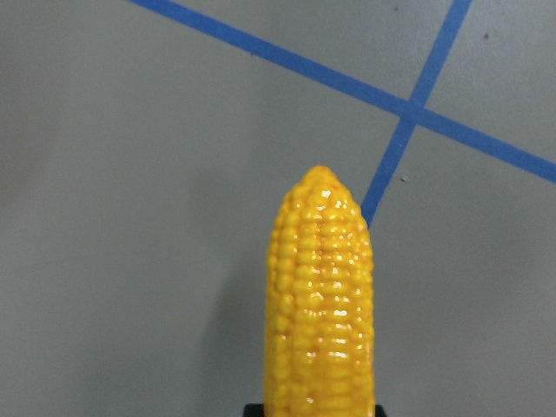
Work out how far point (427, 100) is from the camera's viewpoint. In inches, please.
9.4
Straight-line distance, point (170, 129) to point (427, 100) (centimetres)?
15.8
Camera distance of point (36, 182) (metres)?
0.260
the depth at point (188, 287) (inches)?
10.0
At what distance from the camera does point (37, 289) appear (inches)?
10.3
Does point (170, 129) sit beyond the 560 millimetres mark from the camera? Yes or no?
no
